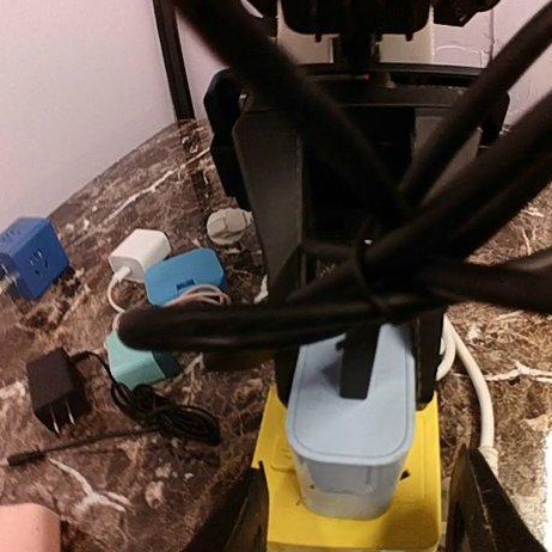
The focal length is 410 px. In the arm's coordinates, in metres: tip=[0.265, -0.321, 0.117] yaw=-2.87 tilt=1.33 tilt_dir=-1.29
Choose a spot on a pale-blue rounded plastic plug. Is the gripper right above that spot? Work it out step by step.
Pale-blue rounded plastic plug: pixel (348, 437)
Spot straight below the gripper: (336, 484)
Error right in the image ≈ 0.004 m
Error up in the image ≈ 0.001 m
Image right, in the arm's axes = (cos(yaw), sin(yaw)) = (cos(-2.87), sin(-2.87)) = (-0.963, -0.268)
Image up, in the arm's axes = (-sin(yaw), cos(yaw)) = (0.268, -0.963)
Move = error right * image right + error up * image up = 0.004 * (-0.963, -0.268) + 0.001 * (0.268, -0.963) = (-0.004, -0.002) m
New position = tip + move = (0.265, -0.321) + (-0.004, -0.002) = (0.261, -0.323) m
Length of the move = sqrt((-0.004)^2 + (-0.002)^2) = 0.004 m
Lined up (within 0.02 m)? 0.004 < 0.02, so yes
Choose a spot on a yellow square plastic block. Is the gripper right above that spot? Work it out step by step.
Yellow square plastic block: pixel (425, 482)
Spot straight below the gripper: (336, 484)
Error right in the image ≈ 0.025 m
Error up in the image ≈ 0.005 m
Image right, in the arm's axes = (cos(yaw), sin(yaw)) = (cos(-2.87), sin(-2.87)) = (-0.963, -0.268)
Image up, in the arm's axes = (-sin(yaw), cos(yaw)) = (0.268, -0.963)
Move = error right * image right + error up * image up = 0.025 * (-0.963, -0.268) + 0.005 * (0.268, -0.963) = (-0.023, -0.012) m
New position = tip + move = (0.265, -0.321) + (-0.023, -0.012) = (0.242, -0.333) m
Length of the move = sqrt((-0.023)^2 + (-0.012)^2) = 0.026 m
Lined up (within 0.02 m)? 0.026 >= 0.02, so no
